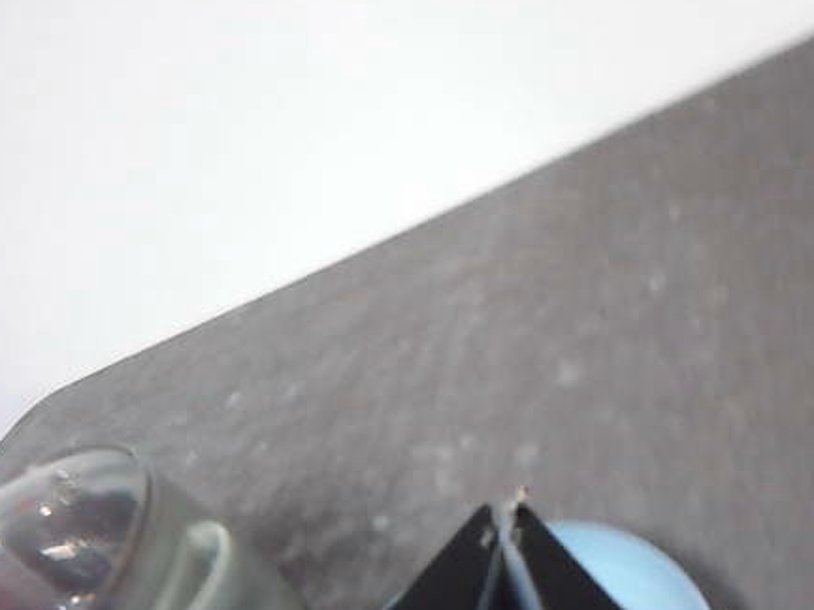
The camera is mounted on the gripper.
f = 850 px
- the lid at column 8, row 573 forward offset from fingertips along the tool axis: 271 mm
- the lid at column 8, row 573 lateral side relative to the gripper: Left
